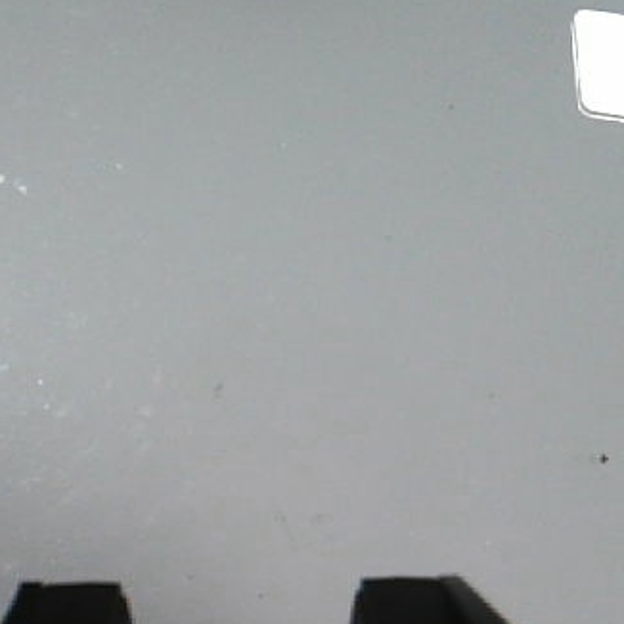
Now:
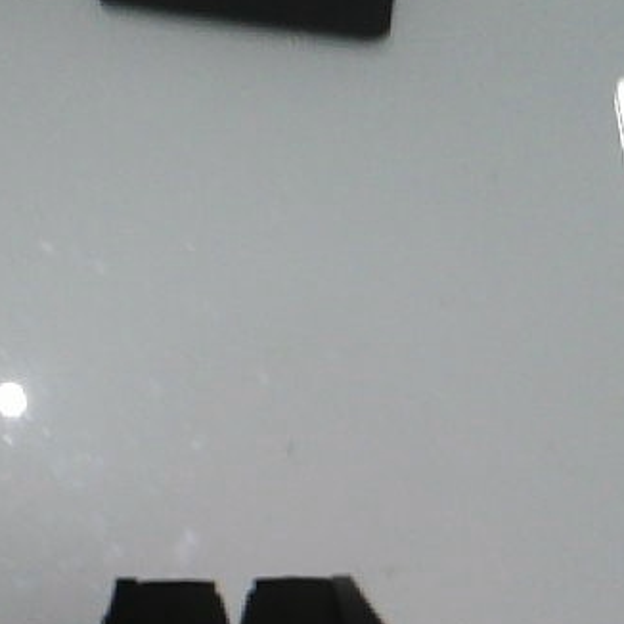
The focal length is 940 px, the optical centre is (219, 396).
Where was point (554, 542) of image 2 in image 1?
[485, 490]
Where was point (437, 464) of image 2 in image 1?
[370, 406]
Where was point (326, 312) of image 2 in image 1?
[261, 242]
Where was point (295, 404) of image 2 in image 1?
[226, 340]
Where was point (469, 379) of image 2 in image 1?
[408, 319]
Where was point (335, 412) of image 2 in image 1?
[268, 349]
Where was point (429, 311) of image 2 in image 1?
[369, 244]
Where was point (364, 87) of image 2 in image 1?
out of view
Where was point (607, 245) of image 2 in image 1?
[554, 181]
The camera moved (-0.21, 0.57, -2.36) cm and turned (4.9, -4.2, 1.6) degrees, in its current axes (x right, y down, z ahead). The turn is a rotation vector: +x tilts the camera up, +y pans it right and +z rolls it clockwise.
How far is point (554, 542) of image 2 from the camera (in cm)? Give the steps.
Match in image 1: (485, 490)
Lens distortion: small
With the camera's turn undone = (485, 490) rotated by (-4.9, 4.2, -1.6) degrees = (569, 567)
Parallax in y = 567 - 542 = 25 px
Pixels from centre = 567 - 396 = 171 px
Depth = (focal length · move down - pixels from centre · move ahead) / parallax = (940 · 0.57 - 171 · (-2.36)) / 25 = (535.8 - (-403.56)) / 25 = 939.36 / 25 = 37.6 cm
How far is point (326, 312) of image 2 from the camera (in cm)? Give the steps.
Match in image 1: (261, 242)
Lens distortion: small
With the camera's turn undone = (261, 242) rotated by (-4.9, 4.2, -1.6) degrees = (326, 321)
Parallax in y = 321 - 312 = 9 px, too small to triangulate
Estimated depth ≈ 42.8 cm
